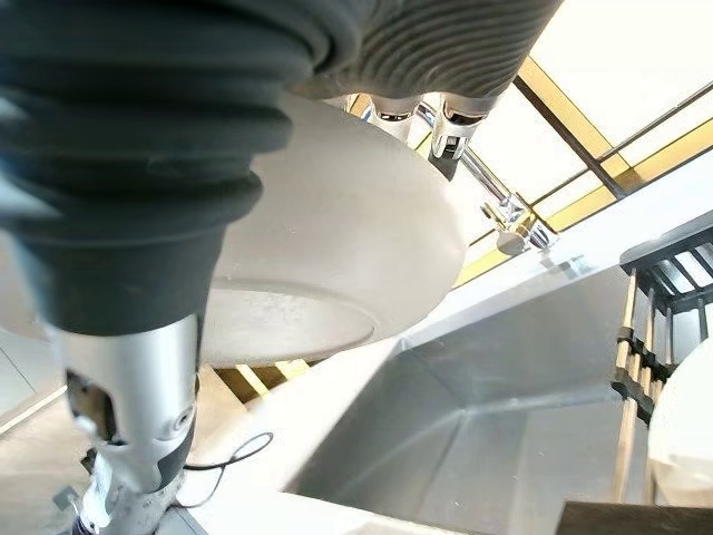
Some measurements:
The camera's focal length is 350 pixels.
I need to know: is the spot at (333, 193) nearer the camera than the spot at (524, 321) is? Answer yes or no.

yes

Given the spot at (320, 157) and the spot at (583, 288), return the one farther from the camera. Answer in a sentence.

Comparing how far the spot at (320, 157) and the spot at (583, 288) are from the camera, the farther is the spot at (583, 288).

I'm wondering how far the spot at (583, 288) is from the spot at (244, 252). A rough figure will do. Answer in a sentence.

A string stretched from the spot at (244, 252) to the spot at (583, 288) would measure 0.46 metres.

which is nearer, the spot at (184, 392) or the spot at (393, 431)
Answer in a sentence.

Between the spot at (184, 392) and the spot at (393, 431), the one that comes first in depth is the spot at (184, 392).

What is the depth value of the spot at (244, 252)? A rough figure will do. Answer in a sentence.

The image puts the spot at (244, 252) at a depth of 0.09 metres.

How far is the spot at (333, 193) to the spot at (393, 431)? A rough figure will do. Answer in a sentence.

A straight line from the spot at (333, 193) to the spot at (393, 431) would be 0.58 metres long.

